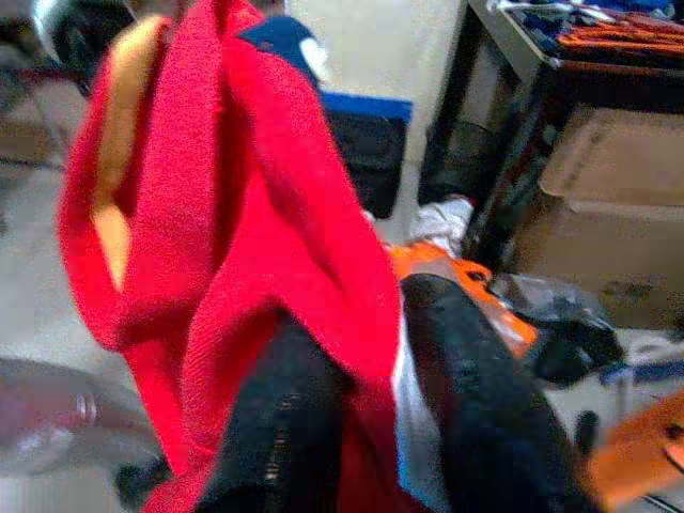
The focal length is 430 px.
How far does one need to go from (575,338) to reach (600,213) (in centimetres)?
27.7

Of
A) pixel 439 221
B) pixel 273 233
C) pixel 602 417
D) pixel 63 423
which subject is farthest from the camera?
pixel 439 221

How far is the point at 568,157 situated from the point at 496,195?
0.470 feet

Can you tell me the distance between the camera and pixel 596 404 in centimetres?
94.0

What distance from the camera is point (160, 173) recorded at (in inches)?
3.83

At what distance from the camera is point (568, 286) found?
0.96 meters

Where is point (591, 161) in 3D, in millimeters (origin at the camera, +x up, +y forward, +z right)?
(166, 810, 476)

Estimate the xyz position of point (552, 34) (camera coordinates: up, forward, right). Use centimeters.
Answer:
(38.1, 76.1, 37.7)

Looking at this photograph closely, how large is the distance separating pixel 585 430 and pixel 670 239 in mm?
426

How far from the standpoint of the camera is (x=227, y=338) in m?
0.08

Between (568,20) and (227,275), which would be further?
(568,20)

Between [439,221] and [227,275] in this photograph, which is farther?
[439,221]

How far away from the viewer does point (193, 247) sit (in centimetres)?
10.0

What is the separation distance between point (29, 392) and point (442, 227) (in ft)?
3.03

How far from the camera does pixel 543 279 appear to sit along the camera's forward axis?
0.96m

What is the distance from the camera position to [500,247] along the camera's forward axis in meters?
0.94

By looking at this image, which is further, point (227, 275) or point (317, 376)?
point (227, 275)

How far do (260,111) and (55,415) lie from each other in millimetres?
418

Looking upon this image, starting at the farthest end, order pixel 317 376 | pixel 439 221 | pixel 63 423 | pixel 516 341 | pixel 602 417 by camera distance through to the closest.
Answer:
1. pixel 439 221
2. pixel 602 417
3. pixel 516 341
4. pixel 63 423
5. pixel 317 376

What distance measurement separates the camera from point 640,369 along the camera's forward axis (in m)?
0.95

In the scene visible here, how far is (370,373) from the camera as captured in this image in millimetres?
66

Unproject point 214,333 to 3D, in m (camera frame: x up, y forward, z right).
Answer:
(-0.016, 0.083, -0.024)
